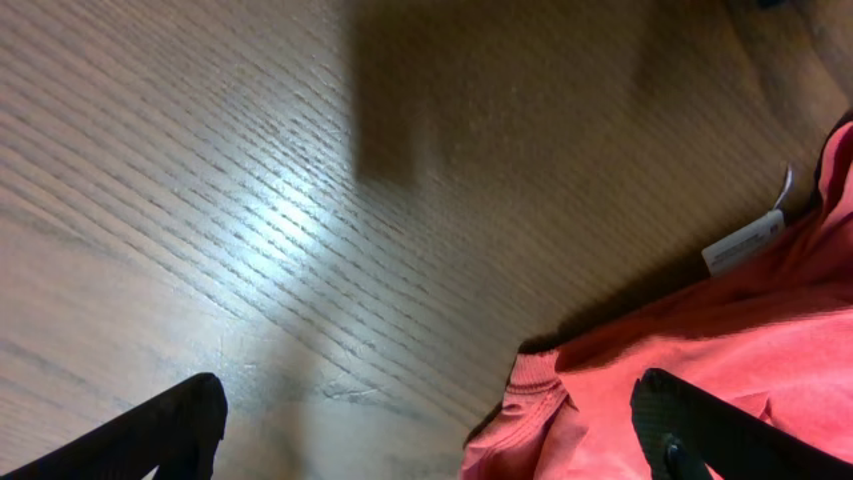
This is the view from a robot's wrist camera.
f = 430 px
Prompt: Would the white tag be too far for the gripper if its fingertips can move just 10 inches? Write 1 for yes and 0 for no.
Response: 0

Prompt: Out of reach or not: with a 10 inches straight-line reach from the fingertips, is the cloth near [748, 334] out of reach? Write 1 for yes and 0 for no.
Response: 0

